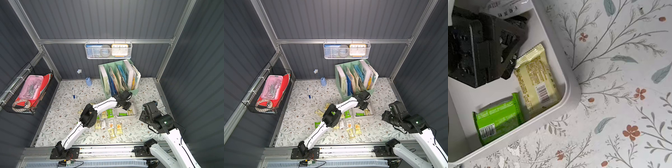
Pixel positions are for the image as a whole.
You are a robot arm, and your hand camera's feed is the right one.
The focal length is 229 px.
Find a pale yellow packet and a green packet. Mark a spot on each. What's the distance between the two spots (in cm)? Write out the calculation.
Pale yellow packet: pixel (536, 80), depth ≈ 30.4 cm
Green packet: pixel (497, 119), depth ≈ 31.3 cm
Gap across the image ≈ 7.2 cm
Depth gap = 31.3 − 30.4 = 0.9 cm
Distance = √(gap across the image² + depth gap²) = √(7.2² + 0.9²) = 7.3 cm
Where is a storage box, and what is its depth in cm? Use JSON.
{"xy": [570, 90], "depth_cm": 26.0}
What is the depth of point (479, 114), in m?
0.319
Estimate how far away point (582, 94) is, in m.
0.308
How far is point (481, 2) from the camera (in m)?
0.320
